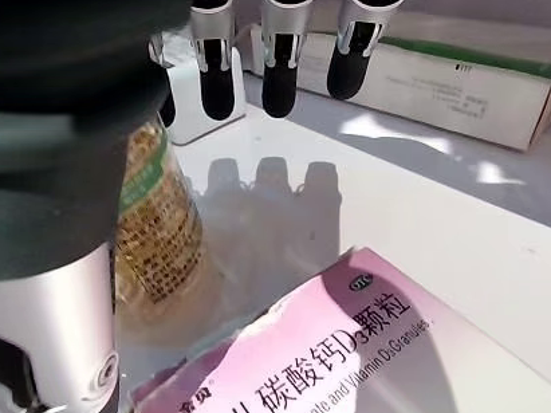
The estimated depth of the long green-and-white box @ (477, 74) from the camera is 19.1 centimeters.
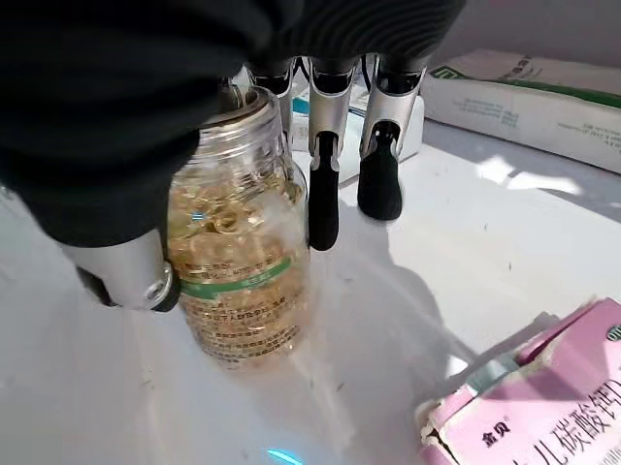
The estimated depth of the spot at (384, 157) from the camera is 11.1 centimeters.
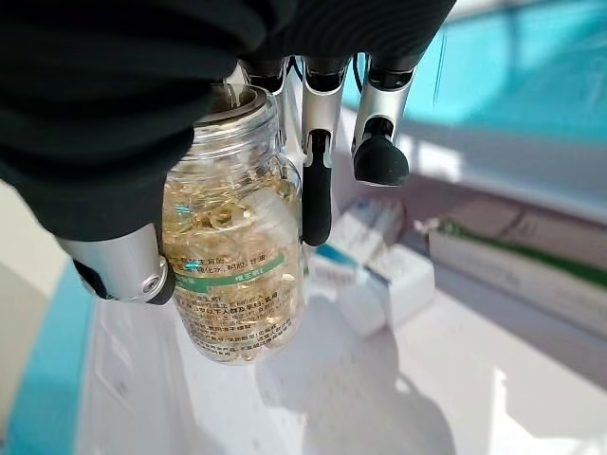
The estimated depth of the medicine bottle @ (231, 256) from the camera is 8.3 centimeters.
